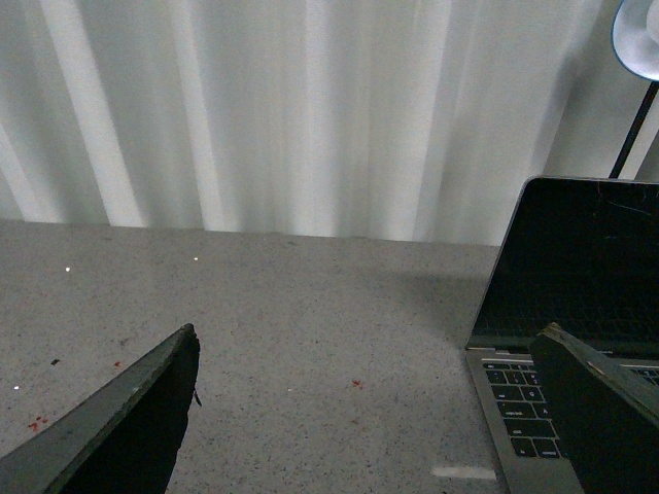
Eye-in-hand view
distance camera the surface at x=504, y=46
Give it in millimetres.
497
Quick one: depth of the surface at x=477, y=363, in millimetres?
419
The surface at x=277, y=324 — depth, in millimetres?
465
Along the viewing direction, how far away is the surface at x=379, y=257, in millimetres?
597
